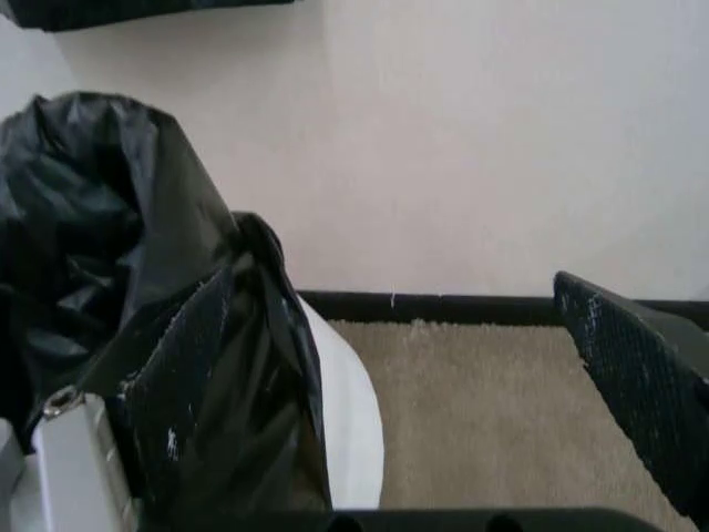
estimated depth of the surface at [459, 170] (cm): 42.6
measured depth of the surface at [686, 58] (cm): 33.0
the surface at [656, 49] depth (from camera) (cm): 32.8
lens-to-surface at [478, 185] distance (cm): 43.6
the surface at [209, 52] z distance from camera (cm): 37.5
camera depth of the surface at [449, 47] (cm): 34.3
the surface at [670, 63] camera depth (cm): 33.4
